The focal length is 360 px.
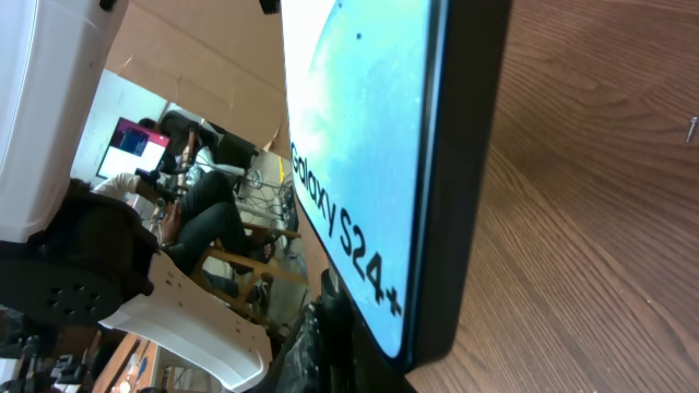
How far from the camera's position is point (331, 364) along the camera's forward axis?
0.220 ft

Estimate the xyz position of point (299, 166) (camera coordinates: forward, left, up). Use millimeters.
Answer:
(97, 13, 8)

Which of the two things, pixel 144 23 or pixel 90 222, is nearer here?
pixel 90 222

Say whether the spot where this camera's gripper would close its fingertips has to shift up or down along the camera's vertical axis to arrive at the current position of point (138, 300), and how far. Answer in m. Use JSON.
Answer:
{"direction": "down", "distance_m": 0.053}

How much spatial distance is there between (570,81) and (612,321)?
272 mm

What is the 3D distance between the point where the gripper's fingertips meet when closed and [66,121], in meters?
0.224

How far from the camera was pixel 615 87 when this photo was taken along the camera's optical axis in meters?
0.371

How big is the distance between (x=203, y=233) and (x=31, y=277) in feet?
5.211

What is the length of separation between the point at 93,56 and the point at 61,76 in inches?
0.81

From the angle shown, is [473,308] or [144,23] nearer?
[473,308]

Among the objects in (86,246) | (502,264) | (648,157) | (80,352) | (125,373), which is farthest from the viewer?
(80,352)

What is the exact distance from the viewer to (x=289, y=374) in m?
0.061

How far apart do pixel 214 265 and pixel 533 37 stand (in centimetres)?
225.8

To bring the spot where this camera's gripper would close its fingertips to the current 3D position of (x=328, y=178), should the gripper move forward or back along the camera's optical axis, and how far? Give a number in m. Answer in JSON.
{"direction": "back", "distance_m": 0.022}

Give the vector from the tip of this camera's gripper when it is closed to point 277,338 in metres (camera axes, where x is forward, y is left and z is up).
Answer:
(0.361, 0.088, -0.151)

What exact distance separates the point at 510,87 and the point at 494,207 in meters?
0.176

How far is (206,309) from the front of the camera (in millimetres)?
357

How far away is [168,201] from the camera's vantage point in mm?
1929

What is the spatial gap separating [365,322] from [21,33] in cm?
23.8

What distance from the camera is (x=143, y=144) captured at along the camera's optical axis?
2.403m

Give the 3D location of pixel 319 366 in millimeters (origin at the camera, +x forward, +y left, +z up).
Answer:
(62, 5, -30)

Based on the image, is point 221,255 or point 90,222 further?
point 221,255

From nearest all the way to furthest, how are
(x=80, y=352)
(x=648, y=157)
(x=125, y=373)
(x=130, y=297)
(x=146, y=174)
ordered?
1. (x=130, y=297)
2. (x=648, y=157)
3. (x=125, y=373)
4. (x=146, y=174)
5. (x=80, y=352)

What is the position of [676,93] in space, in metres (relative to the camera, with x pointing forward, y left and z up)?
(0.325, -0.306, 0.094)

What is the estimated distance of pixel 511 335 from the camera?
0.364m

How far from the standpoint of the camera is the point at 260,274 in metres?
2.143

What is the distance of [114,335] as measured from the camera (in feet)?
8.474
